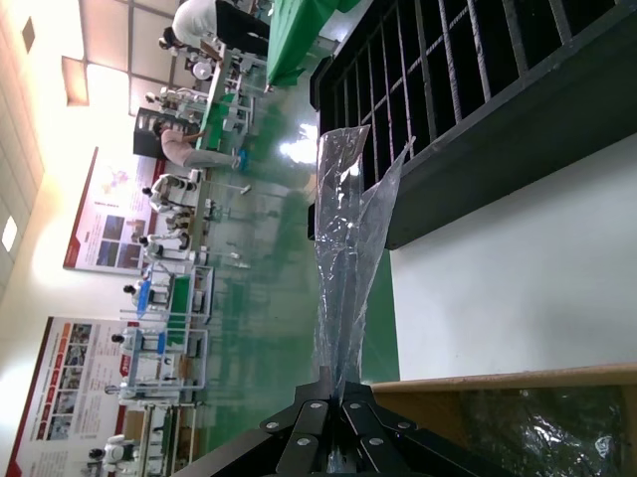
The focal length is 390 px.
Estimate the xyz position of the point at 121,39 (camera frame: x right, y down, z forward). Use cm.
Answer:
(-355.9, -362.9, 709.4)

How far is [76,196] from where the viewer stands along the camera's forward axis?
7232 mm

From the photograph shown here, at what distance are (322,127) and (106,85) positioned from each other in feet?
28.222

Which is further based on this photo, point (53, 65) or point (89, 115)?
point (89, 115)

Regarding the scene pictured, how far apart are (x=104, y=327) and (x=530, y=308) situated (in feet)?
24.734

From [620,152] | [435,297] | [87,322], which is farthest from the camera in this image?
[87,322]

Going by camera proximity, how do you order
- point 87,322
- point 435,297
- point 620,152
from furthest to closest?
point 87,322, point 435,297, point 620,152

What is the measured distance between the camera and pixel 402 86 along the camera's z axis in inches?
20.71

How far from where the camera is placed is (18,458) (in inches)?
227.01

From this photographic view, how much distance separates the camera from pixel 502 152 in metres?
0.394

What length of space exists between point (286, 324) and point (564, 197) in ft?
10.531

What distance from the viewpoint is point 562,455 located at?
35.6cm

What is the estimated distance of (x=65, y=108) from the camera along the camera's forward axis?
769.9cm

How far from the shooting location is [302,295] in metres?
3.238

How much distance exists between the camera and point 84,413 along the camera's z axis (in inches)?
244.95

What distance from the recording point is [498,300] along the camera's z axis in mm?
471

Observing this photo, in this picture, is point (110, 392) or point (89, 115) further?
point (89, 115)

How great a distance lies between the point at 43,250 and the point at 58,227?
48.7 cm

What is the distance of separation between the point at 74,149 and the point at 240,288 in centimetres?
490.9

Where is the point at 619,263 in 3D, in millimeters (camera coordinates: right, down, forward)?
(279, 25, 355)

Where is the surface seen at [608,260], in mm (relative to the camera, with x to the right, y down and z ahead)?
(276, 23, 364)

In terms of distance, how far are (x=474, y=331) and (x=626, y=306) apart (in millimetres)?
180

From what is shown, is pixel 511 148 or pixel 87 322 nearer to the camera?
pixel 511 148
